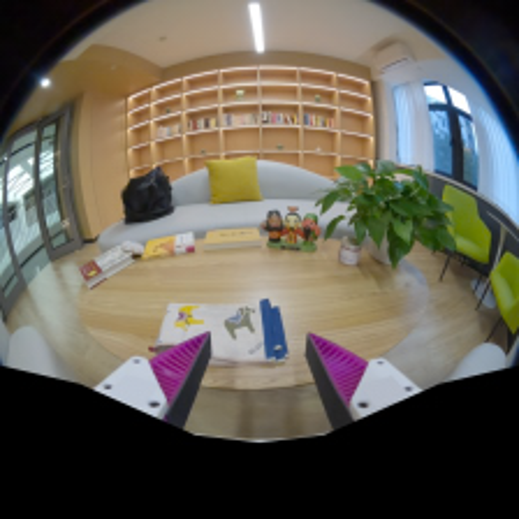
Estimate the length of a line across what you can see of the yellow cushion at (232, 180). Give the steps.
Real size ≈ 36.3 cm
Edges: (208, 183), (255, 178)
Size in pixels = √((255 − 208)² + (183 − 178)²) = 47 px
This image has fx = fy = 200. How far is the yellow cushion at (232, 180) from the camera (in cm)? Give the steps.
Depth = focal length × real size / size in pixels = 200 × 36.3 / 47 = 154.5 cm
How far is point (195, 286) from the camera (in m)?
0.526
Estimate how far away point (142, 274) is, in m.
0.572
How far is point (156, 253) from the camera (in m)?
0.657
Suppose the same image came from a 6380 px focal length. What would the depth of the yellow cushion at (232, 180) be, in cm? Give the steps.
Depth = focal length × real size / size in pixels = 6380 × 36.3 / 47 = 4927.5 cm
